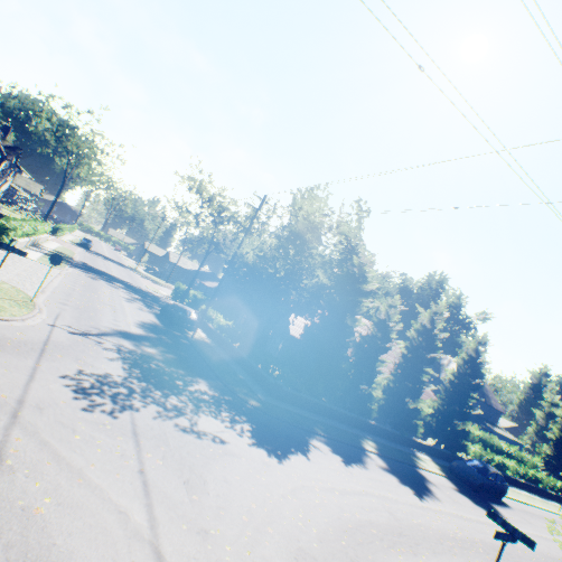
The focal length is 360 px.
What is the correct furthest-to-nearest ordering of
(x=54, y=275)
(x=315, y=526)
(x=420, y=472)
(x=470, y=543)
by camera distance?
(x=54, y=275)
(x=420, y=472)
(x=470, y=543)
(x=315, y=526)

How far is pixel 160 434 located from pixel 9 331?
620 centimetres

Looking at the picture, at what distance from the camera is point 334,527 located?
966 cm

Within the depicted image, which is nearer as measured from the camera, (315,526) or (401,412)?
(315,526)

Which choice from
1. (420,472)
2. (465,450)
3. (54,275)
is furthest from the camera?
(465,450)

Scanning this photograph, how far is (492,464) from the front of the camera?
33979 millimetres

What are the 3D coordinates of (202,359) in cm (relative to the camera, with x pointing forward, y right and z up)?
(2140, -467, -466)

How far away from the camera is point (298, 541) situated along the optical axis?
8.25m

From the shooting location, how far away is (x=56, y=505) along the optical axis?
588cm

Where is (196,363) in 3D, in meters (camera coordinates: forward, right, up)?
(19.89, -4.65, -4.51)

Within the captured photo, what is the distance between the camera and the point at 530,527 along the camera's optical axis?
68.4ft

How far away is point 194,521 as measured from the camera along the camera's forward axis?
7175mm

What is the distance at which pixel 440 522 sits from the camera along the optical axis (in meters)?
14.3

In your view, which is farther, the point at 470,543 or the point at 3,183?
the point at 3,183

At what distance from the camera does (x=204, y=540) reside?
22.3ft

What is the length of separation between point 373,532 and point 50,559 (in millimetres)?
8695

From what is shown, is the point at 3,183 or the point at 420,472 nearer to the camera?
the point at 420,472

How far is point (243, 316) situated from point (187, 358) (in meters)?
34.1

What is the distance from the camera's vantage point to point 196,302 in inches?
1962

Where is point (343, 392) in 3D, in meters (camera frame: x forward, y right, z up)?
(24.08, 4.12, -7.37)

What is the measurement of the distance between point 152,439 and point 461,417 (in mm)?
28257

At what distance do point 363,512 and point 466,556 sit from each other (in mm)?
4044

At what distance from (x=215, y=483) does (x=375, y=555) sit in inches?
176
